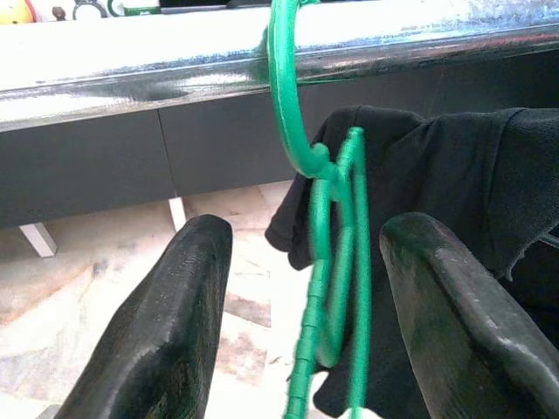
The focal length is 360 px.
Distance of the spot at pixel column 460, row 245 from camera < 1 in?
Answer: no
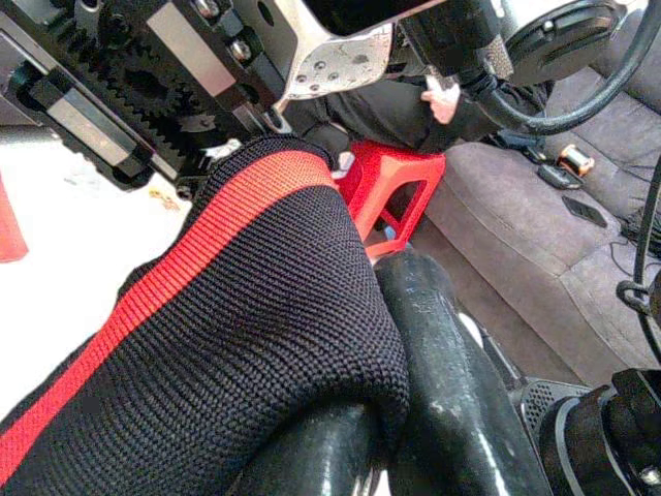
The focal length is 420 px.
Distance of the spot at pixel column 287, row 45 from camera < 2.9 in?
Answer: no
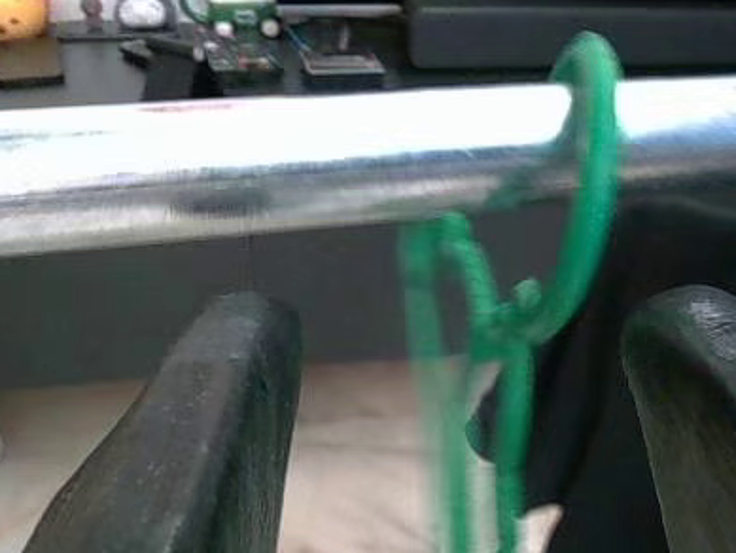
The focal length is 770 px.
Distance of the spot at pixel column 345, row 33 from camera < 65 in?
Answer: yes
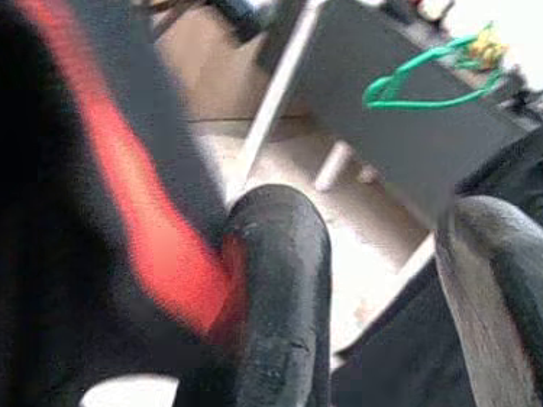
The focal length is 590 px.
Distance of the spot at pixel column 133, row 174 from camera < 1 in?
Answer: no
